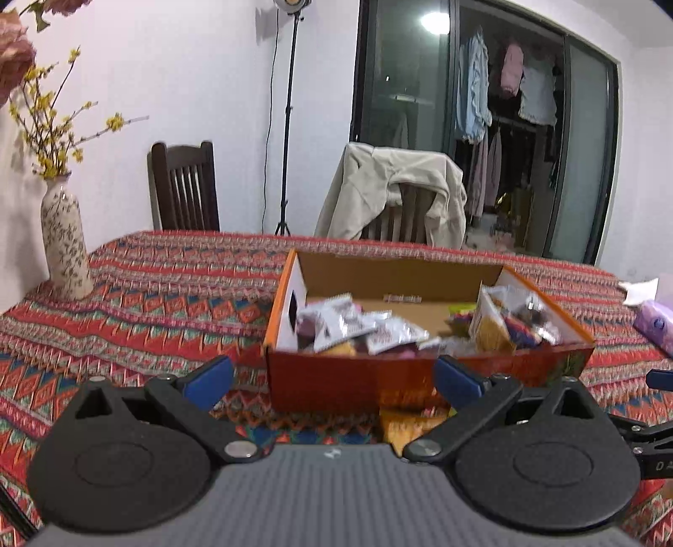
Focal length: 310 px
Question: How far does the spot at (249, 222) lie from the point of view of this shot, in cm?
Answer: Approximately 164.8 cm

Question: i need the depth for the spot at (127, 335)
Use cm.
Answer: Approximately 31.6 cm

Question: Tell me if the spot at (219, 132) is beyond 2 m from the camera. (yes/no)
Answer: No

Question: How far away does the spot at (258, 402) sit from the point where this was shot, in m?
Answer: Approximately 0.258 m

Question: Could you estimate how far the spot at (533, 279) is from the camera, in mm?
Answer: Approximately 588 mm

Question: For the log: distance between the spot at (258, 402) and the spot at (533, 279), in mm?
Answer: Approximately 610 mm

